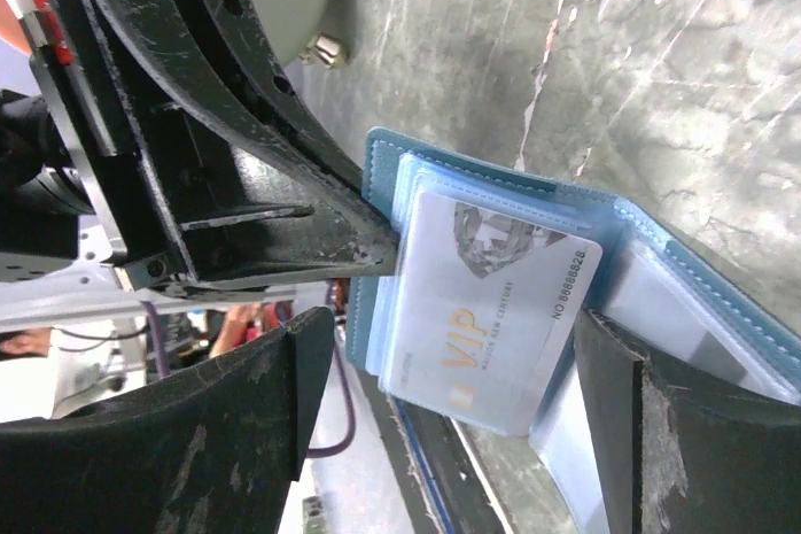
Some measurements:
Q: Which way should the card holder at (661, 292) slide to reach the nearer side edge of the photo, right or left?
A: right
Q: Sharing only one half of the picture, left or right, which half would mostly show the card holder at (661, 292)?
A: right
